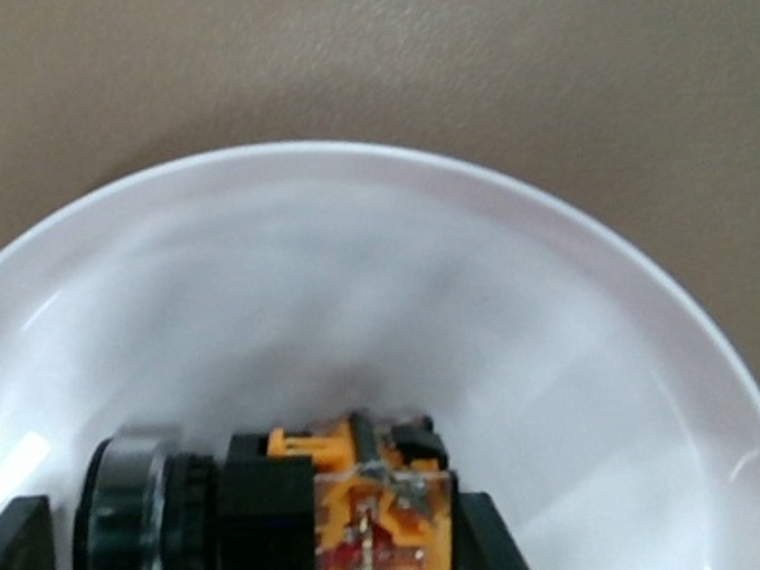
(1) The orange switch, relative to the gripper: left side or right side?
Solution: right
